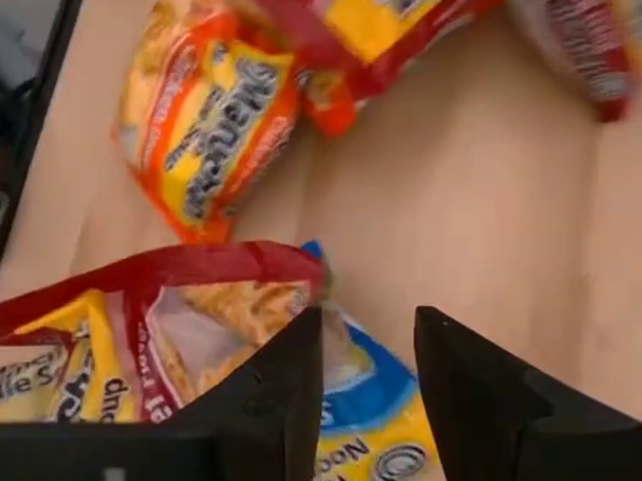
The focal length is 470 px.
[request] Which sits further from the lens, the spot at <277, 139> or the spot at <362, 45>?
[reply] the spot at <277, 139>
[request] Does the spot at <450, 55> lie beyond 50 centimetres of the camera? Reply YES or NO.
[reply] NO
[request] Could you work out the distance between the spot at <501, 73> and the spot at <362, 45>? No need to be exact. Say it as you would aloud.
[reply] nine centimetres
